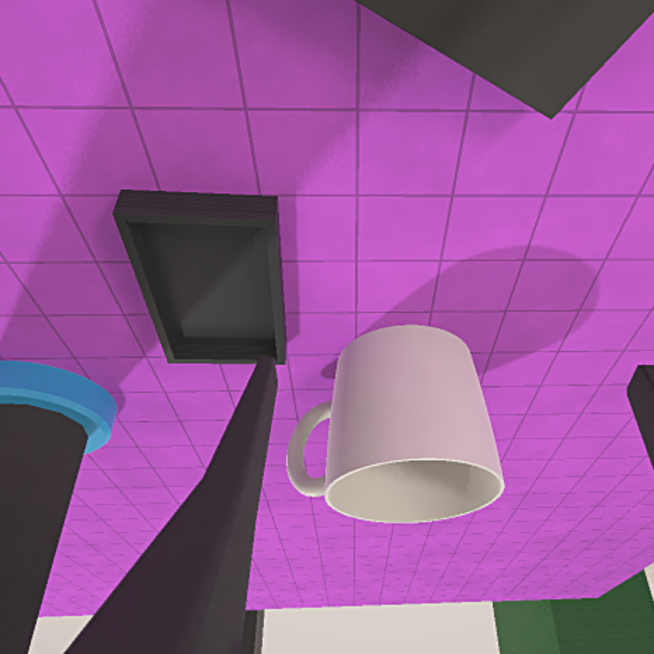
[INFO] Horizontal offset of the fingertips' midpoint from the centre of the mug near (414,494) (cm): 18
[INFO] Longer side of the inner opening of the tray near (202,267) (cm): 10
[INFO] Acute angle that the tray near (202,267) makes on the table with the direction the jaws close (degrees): 86
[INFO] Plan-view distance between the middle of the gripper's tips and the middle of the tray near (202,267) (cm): 13
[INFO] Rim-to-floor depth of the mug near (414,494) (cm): 8
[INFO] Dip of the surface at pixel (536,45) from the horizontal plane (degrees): 0
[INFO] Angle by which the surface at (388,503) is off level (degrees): 88
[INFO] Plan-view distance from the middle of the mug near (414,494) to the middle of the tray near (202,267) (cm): 12
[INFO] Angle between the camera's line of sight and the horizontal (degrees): 36
